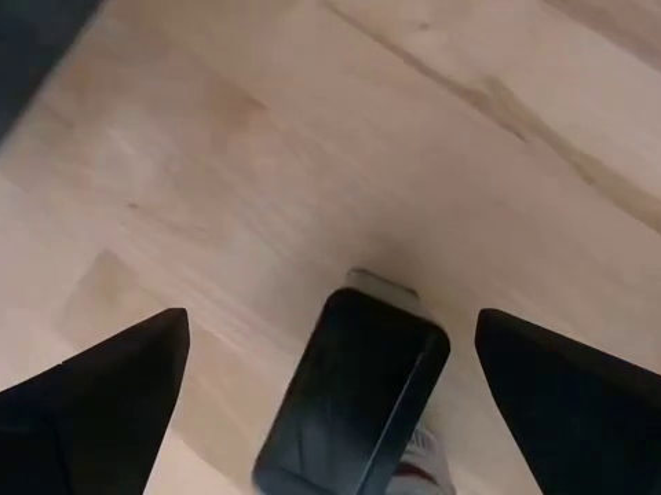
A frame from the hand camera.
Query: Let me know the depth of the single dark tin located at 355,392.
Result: 0.106 meters.
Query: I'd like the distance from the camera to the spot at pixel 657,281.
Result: 0.175 meters.
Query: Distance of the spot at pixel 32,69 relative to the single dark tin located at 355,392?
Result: 0.194 meters.
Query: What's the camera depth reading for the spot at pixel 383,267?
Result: 0.186 meters.
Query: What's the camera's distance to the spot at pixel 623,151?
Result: 0.176 meters.
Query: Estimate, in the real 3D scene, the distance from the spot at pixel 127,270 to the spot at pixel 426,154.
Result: 0.141 meters.
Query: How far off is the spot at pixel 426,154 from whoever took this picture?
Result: 0.183 meters.
